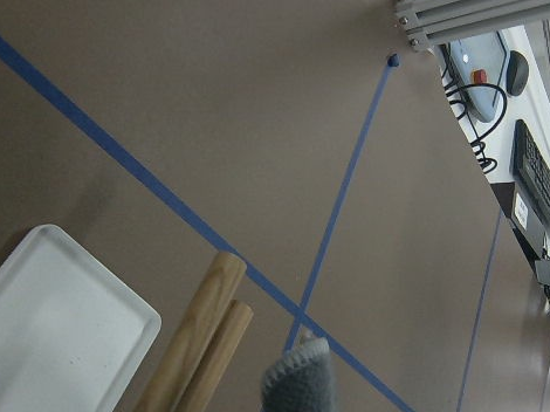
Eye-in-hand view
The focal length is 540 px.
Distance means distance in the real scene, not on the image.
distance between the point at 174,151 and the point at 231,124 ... 6.3 cm
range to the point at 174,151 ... 38.9 cm
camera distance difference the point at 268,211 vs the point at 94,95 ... 12.2 cm
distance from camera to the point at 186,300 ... 39.0 cm
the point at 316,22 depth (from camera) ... 52.8 cm
